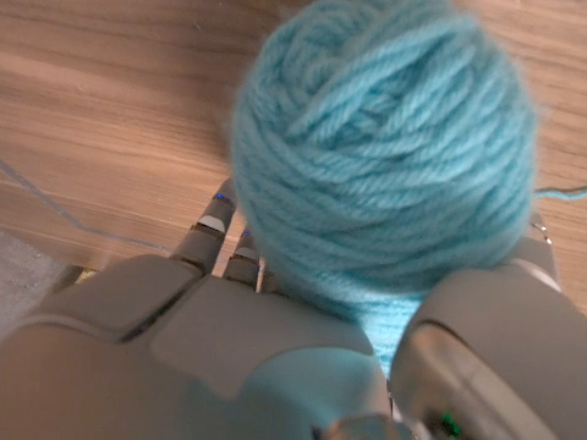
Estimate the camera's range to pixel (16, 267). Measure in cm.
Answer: roughly 57.5 cm
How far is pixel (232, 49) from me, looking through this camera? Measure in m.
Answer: roughly 0.139 m
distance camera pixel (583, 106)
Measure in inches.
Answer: roughly 4.4 in
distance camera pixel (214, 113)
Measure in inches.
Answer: roughly 6.9 in
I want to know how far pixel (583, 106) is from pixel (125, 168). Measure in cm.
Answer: roughly 31.1 cm
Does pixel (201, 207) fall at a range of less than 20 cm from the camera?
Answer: no
